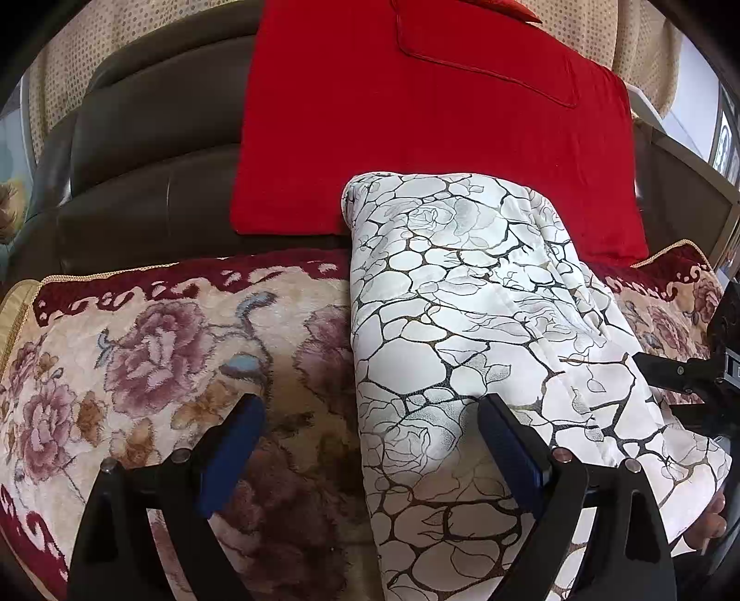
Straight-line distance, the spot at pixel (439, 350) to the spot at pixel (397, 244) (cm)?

~8.9 cm.

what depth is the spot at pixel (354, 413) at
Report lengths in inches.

~7.2 in.

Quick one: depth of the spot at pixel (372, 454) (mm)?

~128 mm.

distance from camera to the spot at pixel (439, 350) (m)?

~0.142 m.

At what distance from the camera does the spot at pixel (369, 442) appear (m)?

~0.133 m.

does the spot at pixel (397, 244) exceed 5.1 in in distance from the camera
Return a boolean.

True

